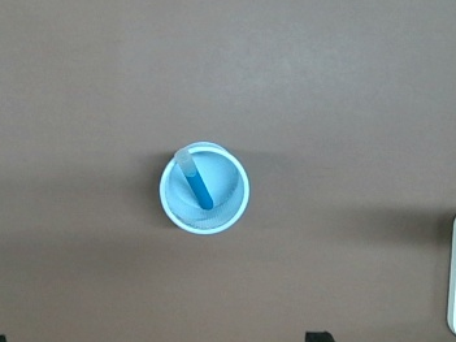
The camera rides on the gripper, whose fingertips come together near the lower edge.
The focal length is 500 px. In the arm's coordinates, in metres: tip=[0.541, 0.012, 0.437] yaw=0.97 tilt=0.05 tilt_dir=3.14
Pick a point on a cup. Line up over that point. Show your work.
Cup: at (228, 213)
Going straight down, the gripper lands at: (186, 182)
Offset right in the picture ≈ 0.044 m
Offset up in the picture ≈ -0.028 m
Picture right, in the arm's axes = (cos(yaw), sin(yaw)) = (cos(0.97), sin(0.97)) = (0.565, 0.825)
Picture up, in the arm's axes = (-sin(yaw), cos(yaw)) = (-0.825, 0.565)
Move = offset right × picture right + offset up × picture up = 0.044 × (0.565, 0.825) + (-0.028) × (-0.825, 0.565) = (0.048, 0.020) m
Goal = tip + move = (0.541, 0.012) + (0.048, 0.020) = (0.589, 0.032) m
Length of the move = √(0.048² + 0.020²) = 0.052 m
Lined up already (within 0.02 m)? 0.052 ≥ 0.02, so no
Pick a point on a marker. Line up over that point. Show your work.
Marker: at (198, 184)
Going straight down, the gripper lands at: (186, 182)
Offset right in the picture ≈ 0.013 m
Offset up in the picture ≈ -0.002 m
Picture right, in the arm's axes = (cos(yaw), sin(yaw)) = (cos(0.97), sin(0.97)) = (0.565, 0.825)
Picture up, in the arm's axes = (-sin(yaw), cos(yaw)) = (-0.825, 0.565)
Move = offset right × picture right + offset up × picture up = 0.013 × (0.565, 0.825) + (-0.002) × (-0.825, 0.565) = (0.009, 0.010) m
Goal = tip + move = (0.541, 0.012) + (0.009, 0.010) = (0.550, 0.022) m
Length of the move = √(0.009² + 0.010²) = 0.013 m
Lined up already (within 0.02 m)? 0.013 < 0.02, so yes
